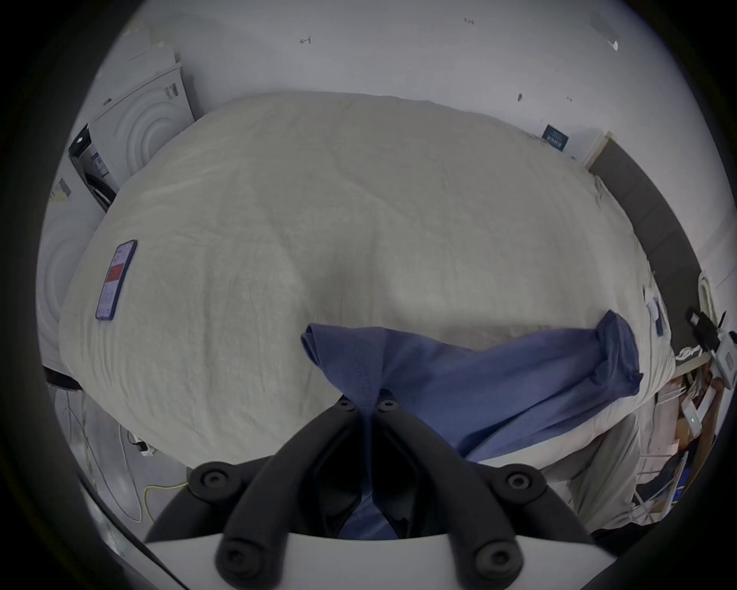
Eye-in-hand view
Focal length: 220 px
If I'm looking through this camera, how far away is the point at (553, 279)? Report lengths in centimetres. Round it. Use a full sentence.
The point at (553, 279) sits 29 centimetres from the camera.
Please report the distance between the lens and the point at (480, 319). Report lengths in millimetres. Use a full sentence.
The range from the camera to the point at (480, 319) is 250 millimetres.
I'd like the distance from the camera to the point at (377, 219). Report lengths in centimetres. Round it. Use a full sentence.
The camera is separated from the point at (377, 219) by 30 centimetres.
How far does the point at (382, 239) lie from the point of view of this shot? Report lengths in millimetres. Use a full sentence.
The estimated depth of the point at (382, 239) from the camera is 285 millimetres.
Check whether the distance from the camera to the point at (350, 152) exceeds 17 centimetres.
yes
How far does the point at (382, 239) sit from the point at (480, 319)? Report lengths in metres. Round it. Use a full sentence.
From the point at (480, 319) to the point at (382, 239) it is 0.16 metres.
